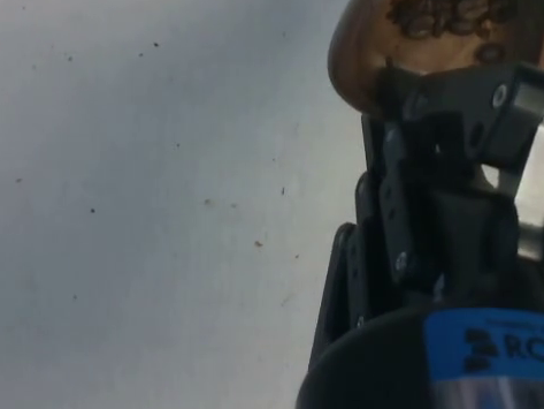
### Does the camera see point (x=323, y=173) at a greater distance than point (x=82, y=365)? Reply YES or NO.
NO

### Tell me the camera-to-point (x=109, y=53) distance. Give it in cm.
about 38.1 centimeters

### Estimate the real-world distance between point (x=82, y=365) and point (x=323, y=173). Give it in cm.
about 22.2 centimeters

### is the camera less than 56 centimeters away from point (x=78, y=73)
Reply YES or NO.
YES

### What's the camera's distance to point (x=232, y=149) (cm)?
about 40.9 centimeters

